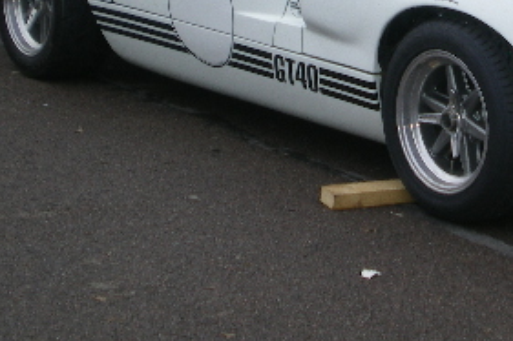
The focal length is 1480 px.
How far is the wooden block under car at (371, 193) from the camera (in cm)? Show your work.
Endpoints: (320, 199), (408, 192)
Real size ≈ 29.0 cm
Apparent size = √((408 - 320)² + (199 - 192)²) = 88 px
Depth = focal length × real size / apparent size = 1480 × 29.0 / 88 = 487.7 cm
